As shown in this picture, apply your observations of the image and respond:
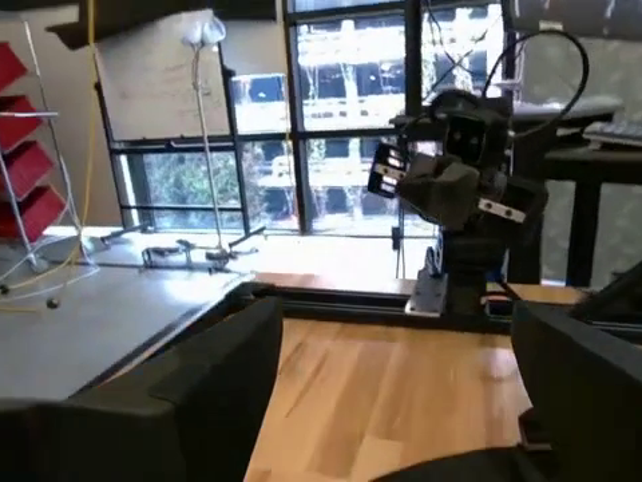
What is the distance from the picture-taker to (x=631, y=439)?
6.1 centimetres

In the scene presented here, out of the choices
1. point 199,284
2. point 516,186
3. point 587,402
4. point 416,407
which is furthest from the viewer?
point 199,284

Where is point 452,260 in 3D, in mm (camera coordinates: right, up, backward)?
(176, -26, -563)

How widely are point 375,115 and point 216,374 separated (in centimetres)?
307.7

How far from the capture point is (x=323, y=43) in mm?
2949

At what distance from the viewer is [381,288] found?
0.709 metres

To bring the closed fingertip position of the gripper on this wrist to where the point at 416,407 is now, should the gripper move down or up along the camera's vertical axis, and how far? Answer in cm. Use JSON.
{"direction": "down", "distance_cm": 15.9}

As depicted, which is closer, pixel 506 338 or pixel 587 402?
pixel 587 402

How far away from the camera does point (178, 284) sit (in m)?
2.933

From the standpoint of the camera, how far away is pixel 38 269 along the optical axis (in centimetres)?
341.7

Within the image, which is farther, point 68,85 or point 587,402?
point 68,85

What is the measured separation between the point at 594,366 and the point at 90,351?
2446mm

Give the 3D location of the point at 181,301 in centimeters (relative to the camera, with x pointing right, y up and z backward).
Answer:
(-82.5, -36.4, -266.4)

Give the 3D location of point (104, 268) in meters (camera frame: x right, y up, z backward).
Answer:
(-1.601, -0.206, -3.380)

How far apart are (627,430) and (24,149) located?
395.9cm

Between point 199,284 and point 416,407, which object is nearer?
point 416,407

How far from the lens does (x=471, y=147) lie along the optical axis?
42.1cm

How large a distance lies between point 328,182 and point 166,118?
1.351 m

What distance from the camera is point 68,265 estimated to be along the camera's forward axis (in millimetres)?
3498

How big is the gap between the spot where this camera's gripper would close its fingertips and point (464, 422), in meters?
0.377

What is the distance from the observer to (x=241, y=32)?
121.65 inches

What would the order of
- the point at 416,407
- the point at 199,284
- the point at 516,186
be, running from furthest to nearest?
the point at 199,284 > the point at 416,407 > the point at 516,186

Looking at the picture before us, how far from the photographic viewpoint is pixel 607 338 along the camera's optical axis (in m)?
0.076

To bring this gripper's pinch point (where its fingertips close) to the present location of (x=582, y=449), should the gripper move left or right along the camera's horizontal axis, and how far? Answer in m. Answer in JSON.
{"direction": "right", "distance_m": 0.027}

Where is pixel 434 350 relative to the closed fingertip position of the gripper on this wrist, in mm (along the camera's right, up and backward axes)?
(130, -124, -452)

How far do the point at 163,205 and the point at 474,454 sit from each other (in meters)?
3.745

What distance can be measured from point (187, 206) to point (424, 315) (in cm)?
335.1
